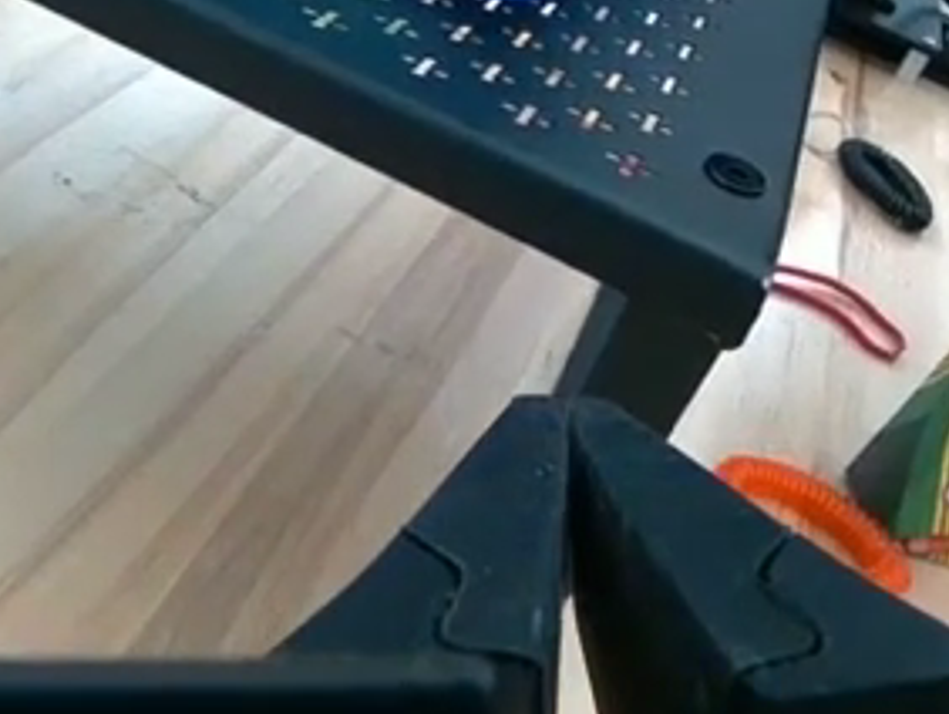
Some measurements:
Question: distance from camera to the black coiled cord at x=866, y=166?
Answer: The black coiled cord at x=866, y=166 lies at roughly 50 cm from the camera.

